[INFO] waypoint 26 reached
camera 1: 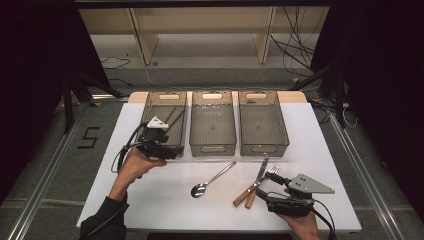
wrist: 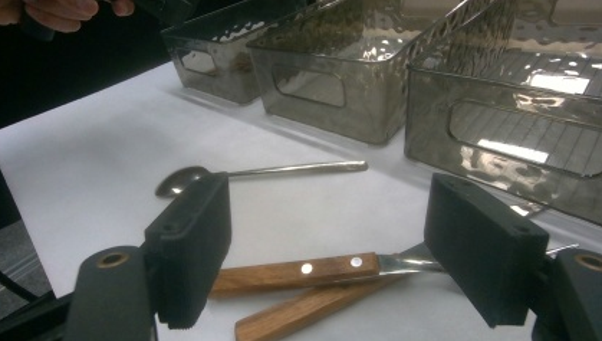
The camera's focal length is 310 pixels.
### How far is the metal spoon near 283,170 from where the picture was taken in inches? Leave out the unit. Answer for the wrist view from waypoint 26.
10.5

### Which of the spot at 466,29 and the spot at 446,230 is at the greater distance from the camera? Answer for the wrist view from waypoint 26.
spot at 466,29

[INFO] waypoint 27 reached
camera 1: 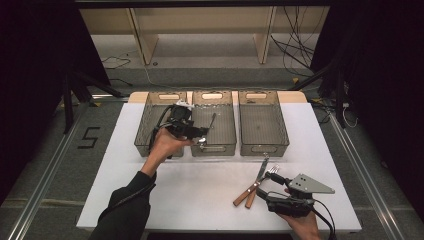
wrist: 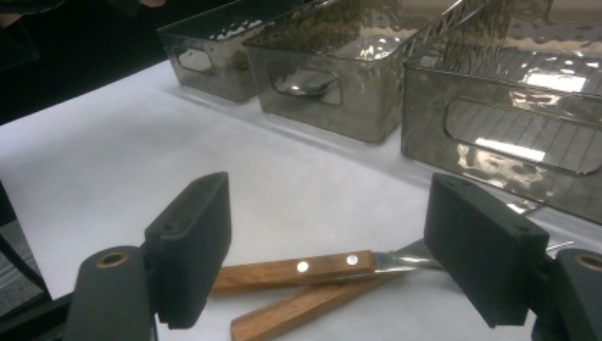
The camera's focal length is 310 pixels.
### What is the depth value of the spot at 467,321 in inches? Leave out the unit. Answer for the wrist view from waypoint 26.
6.1

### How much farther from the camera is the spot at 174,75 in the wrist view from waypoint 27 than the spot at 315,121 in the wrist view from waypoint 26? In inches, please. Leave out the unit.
7.2

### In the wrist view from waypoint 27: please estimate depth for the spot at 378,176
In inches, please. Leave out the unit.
9.6

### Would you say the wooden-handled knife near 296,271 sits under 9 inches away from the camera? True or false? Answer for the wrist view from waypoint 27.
true

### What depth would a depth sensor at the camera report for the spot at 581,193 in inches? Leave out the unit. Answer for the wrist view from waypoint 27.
6.9

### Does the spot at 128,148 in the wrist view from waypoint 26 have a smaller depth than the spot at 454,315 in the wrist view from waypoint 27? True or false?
false

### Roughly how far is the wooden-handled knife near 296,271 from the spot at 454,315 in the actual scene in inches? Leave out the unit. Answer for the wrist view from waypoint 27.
3.2

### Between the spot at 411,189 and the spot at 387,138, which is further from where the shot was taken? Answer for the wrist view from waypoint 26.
spot at 387,138

